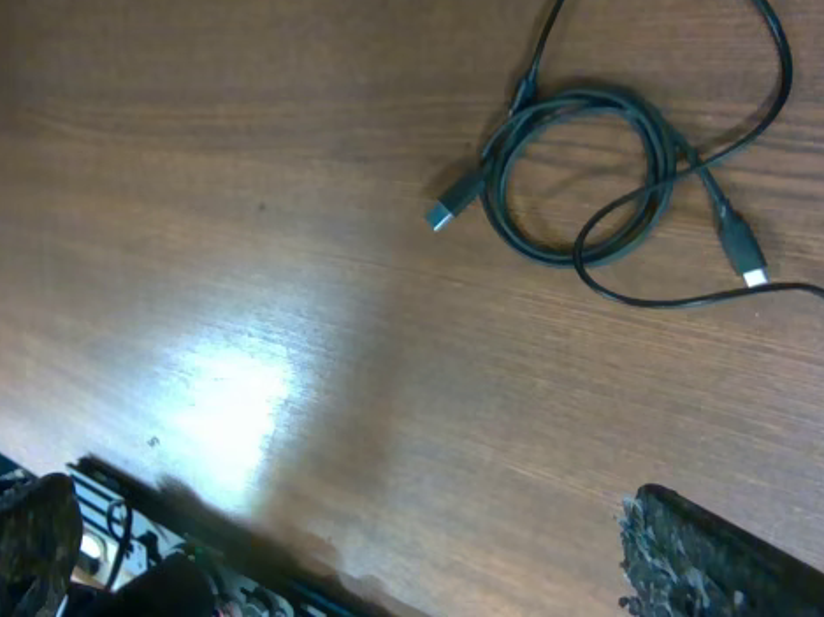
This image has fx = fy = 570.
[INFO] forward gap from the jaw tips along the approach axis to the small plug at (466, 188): 9.2 in
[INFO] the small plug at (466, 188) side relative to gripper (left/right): Right
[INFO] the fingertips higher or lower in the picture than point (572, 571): Higher
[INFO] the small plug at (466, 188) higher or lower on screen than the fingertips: Higher
